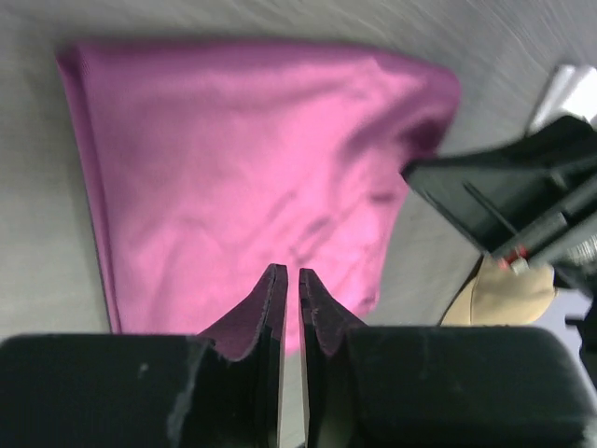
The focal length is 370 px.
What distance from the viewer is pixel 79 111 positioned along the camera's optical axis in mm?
133

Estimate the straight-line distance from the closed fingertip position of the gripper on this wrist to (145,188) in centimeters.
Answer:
7.5

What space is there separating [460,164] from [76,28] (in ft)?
0.670

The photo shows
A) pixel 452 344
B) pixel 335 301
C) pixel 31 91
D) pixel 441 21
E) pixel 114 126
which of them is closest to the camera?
pixel 452 344

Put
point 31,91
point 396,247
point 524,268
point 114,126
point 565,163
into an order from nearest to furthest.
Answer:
point 31,91, point 114,126, point 565,163, point 524,268, point 396,247

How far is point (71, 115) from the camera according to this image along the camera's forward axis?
13.3 cm

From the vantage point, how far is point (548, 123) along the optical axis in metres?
0.243

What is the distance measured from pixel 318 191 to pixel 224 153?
0.083 m

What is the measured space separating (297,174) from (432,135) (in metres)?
0.139

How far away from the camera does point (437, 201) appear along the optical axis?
9.21 inches

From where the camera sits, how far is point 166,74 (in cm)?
14.8

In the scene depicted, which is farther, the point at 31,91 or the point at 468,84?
the point at 468,84

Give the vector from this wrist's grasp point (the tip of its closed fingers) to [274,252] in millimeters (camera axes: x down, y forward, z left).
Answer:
(-1, 96, 13)

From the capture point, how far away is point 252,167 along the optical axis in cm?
19.7

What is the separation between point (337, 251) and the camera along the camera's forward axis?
30.4 cm

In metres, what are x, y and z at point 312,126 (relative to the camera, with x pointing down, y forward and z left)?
(-0.058, 0.213, -0.007)

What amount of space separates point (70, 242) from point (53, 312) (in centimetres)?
3.5

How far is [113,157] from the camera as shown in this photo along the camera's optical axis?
14.7 centimetres

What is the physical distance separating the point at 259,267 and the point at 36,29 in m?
0.163

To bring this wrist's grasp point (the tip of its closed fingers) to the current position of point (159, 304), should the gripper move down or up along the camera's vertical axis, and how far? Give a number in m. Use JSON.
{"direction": "down", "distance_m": 0.024}

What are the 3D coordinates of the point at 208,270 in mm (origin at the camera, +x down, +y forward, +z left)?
(25, 209, 52)

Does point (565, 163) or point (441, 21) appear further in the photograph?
point (441, 21)

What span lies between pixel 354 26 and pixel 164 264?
0.167 m

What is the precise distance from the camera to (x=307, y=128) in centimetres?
21.2

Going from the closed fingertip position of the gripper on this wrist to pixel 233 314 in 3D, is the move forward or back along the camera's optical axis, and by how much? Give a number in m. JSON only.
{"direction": "back", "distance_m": 0.056}

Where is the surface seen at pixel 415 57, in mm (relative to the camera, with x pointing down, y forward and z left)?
(-119, 258, -82)

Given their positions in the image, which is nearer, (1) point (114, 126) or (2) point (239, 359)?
(2) point (239, 359)
